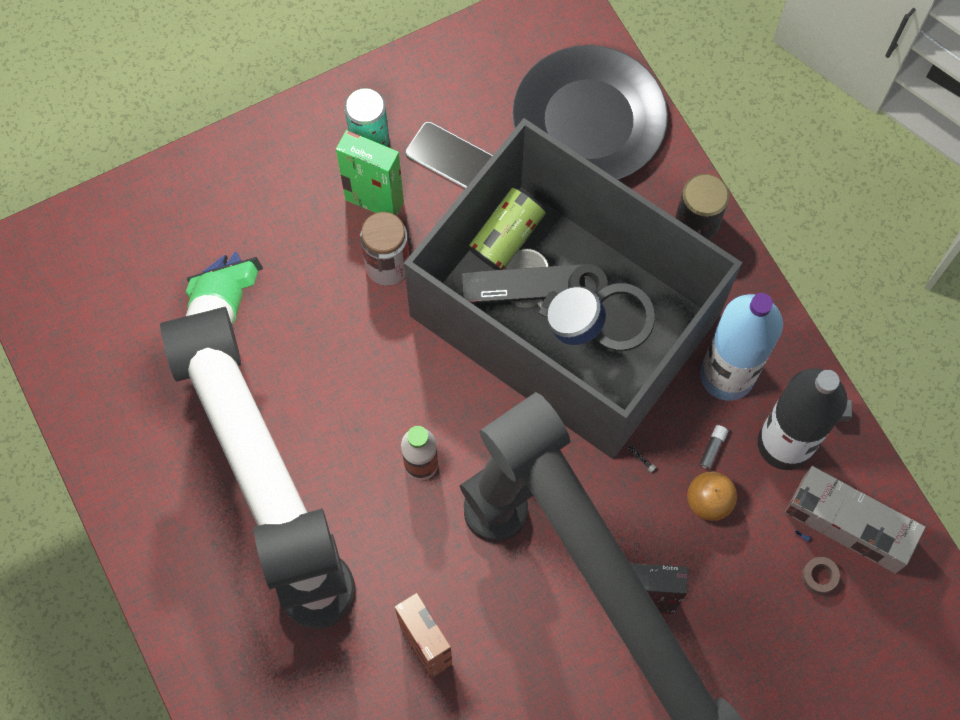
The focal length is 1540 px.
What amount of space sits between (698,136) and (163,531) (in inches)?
69.85

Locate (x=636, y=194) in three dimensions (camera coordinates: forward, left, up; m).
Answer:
(2.310, -0.235, 0.248)

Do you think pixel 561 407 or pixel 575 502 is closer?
pixel 575 502

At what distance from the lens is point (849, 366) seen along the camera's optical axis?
134.42 inches

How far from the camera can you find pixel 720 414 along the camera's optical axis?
2.427m

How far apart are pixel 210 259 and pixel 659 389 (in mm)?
760

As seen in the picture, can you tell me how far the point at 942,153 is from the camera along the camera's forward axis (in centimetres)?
358.2

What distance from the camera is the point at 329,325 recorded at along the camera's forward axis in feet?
8.117

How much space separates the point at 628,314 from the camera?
2479mm

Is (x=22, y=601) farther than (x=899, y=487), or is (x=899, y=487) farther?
(x=22, y=601)

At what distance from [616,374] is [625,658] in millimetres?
447

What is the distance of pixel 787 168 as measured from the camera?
11.727 feet

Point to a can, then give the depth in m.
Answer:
[703,204], 2.425 m

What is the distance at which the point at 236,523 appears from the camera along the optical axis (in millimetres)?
2366

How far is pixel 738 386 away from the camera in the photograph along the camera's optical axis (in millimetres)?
2367

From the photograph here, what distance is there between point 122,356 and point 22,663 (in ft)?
3.430

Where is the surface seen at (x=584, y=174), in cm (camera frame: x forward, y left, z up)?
(235.5, -16.0, 28.4)
